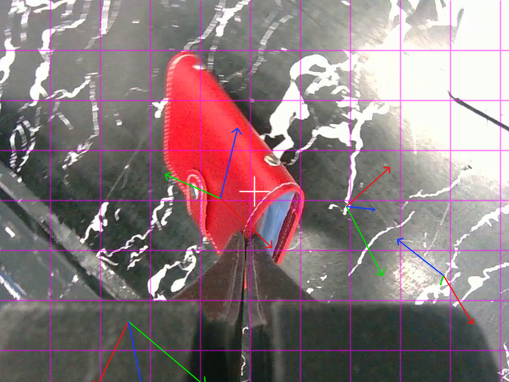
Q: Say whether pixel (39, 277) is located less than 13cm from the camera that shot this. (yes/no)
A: No.
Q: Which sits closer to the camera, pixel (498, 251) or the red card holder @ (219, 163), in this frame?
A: The red card holder @ (219, 163).
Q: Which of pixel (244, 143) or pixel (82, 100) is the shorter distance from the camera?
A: Pixel (244, 143).
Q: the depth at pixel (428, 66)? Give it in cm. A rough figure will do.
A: 18cm.
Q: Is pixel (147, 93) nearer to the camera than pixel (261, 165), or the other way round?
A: Pixel (261, 165).
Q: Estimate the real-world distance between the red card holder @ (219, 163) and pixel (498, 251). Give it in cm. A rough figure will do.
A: 16cm.
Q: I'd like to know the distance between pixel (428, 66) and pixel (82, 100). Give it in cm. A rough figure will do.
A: 22cm.
